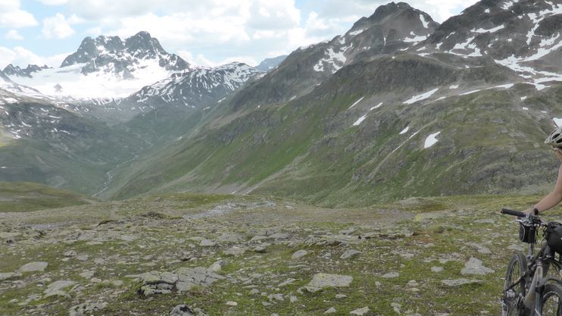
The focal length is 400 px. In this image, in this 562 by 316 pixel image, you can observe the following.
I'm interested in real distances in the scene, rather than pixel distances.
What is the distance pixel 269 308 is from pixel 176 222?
26557 millimetres

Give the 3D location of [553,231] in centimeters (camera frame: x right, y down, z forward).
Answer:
(499, 136, 743)

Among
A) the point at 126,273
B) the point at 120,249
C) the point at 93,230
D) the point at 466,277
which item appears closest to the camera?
the point at 466,277

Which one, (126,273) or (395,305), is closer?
(395,305)

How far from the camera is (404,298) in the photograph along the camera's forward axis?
11.6 metres

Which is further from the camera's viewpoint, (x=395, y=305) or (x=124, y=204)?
(x=124, y=204)

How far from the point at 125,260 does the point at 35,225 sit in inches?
1551

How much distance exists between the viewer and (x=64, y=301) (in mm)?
12581

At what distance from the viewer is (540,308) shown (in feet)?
24.2

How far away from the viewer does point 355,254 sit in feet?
54.5

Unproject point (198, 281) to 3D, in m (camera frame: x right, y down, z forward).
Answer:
(-2.81, 4.20, 13.64)

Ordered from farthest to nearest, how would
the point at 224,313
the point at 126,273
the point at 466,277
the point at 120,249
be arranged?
the point at 120,249, the point at 126,273, the point at 466,277, the point at 224,313

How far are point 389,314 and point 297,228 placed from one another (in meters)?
17.7

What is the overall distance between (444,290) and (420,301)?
1.35 meters

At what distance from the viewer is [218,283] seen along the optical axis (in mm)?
13836

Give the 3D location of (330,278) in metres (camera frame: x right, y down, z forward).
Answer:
(1.66, 4.06, 13.52)

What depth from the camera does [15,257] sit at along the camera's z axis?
19862mm

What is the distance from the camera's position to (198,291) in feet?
41.6

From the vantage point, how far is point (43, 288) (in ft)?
47.8

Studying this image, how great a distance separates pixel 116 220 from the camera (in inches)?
1517

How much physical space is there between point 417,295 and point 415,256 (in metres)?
4.58

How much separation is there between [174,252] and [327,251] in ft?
25.4

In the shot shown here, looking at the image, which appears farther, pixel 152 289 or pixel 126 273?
pixel 126 273
